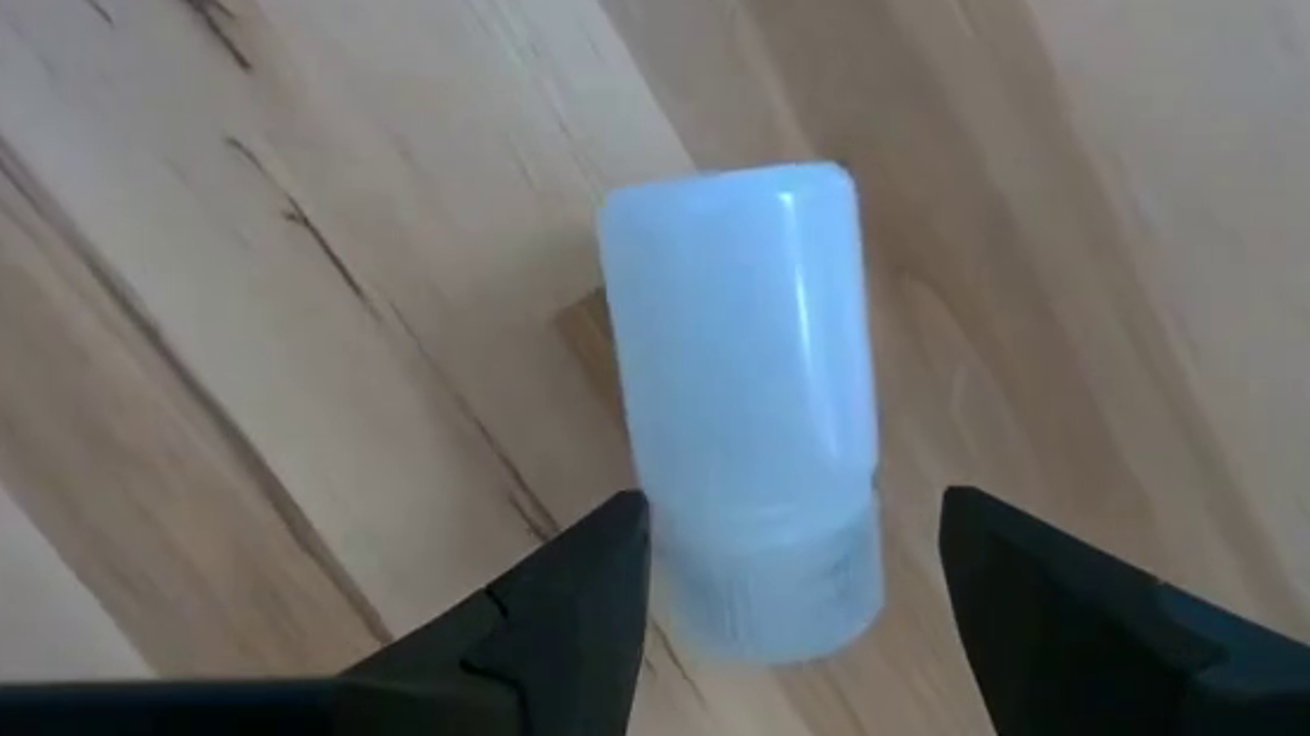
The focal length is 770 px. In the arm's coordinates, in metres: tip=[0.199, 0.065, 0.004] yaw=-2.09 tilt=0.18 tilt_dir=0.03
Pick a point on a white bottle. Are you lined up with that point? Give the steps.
White bottle: pixel (744, 399)
Where the gripper would land: (809, 517)
Error right in the image: about -0.008 m
Error up in the image: about 0.020 m
Image right, in the arm's axes = (cos(yaw), sin(yaw)) = (cos(-2.09), sin(-2.09)) = (-0.496, -0.868)
Image up, in the arm's axes = (-sin(yaw), cos(yaw)) = (0.868, -0.496)
Move = error right * image right + error up * image up = -0.008 * (-0.496, -0.868) + 0.020 * (0.868, -0.496) = (0.021, -0.003) m
Target = tip + move = (0.199, 0.065) + (0.021, -0.003) = (0.220, 0.062) m
Distance to move = sqrt(0.021^2 + (-0.003)^2) = 0.021 m
Lined up (within 0.02 m)? 0.021 >= 0.02, so no
